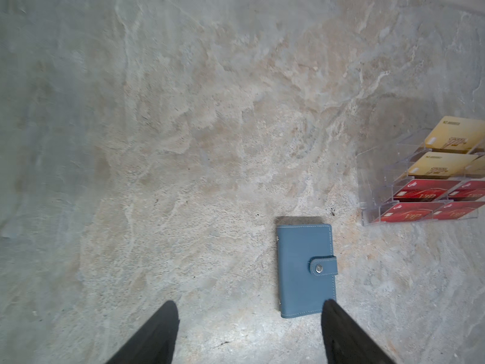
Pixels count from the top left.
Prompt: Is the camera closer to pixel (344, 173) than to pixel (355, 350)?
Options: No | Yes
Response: No

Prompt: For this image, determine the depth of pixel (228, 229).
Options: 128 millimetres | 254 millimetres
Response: 254 millimetres

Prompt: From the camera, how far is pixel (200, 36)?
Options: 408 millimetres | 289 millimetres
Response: 289 millimetres

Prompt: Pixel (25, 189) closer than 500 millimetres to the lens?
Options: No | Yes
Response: Yes

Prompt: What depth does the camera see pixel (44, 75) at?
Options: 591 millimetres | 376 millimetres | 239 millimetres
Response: 239 millimetres

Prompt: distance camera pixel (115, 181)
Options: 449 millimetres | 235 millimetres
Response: 235 millimetres

